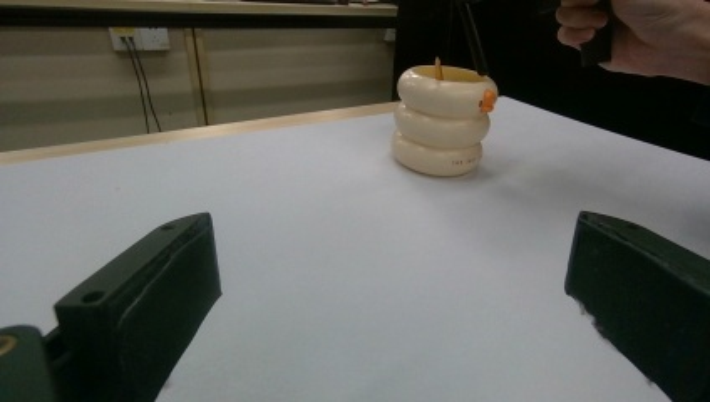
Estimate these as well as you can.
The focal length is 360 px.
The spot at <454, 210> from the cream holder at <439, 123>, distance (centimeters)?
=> Approx. 8.8 centimeters.
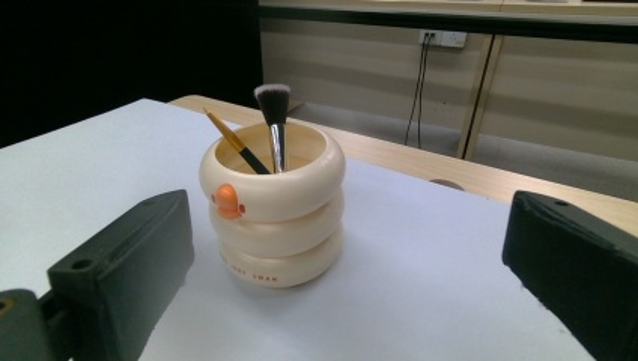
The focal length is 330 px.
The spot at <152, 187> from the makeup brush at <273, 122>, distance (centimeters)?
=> Approx. 19.6 centimeters.
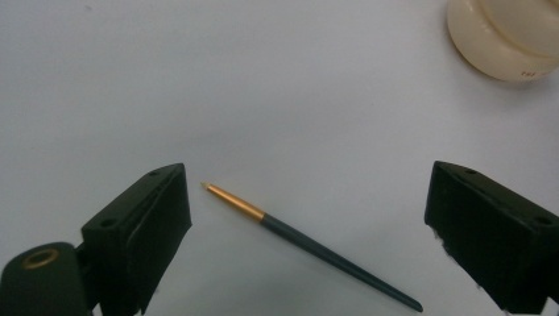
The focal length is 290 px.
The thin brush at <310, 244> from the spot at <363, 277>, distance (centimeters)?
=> Approx. 3.7 centimeters.
